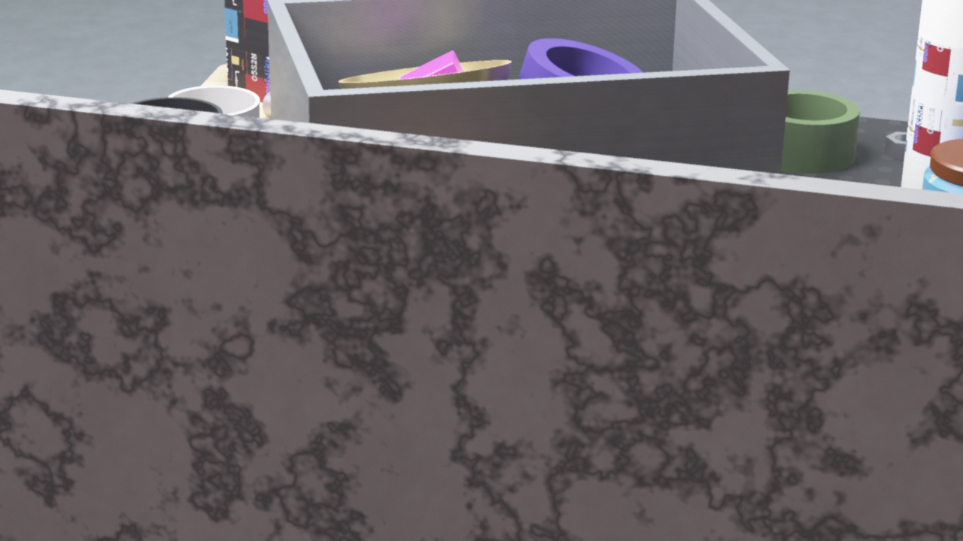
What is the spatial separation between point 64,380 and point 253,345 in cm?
12.7

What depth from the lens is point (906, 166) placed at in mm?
1718

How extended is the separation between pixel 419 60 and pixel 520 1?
103mm

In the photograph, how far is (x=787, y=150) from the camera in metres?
1.774

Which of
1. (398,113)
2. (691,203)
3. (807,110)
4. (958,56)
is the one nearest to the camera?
(691,203)

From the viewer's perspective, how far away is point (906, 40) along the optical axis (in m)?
4.524

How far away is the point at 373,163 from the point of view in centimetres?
102.5

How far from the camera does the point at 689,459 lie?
1.047 meters

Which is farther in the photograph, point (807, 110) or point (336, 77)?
point (807, 110)

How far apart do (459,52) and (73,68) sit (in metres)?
2.681

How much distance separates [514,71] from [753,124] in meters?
0.283

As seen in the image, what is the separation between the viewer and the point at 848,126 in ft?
5.816

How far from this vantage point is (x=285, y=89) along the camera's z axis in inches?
62.13

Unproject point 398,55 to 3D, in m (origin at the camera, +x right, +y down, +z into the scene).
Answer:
(-0.073, -0.190, 1.696)

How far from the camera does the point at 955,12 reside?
163.0 centimetres

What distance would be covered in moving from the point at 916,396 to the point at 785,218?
0.118 metres

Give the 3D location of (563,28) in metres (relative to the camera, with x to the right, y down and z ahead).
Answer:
(0.074, -0.217, 1.719)

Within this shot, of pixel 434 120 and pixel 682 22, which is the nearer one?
pixel 434 120

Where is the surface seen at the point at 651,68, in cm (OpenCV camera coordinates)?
(15.5, -18.5, 175.4)

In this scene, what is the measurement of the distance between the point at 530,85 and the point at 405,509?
462mm

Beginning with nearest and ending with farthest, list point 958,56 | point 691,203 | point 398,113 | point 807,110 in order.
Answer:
point 691,203
point 398,113
point 958,56
point 807,110

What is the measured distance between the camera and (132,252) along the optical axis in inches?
42.77

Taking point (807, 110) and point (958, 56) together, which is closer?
point (958, 56)
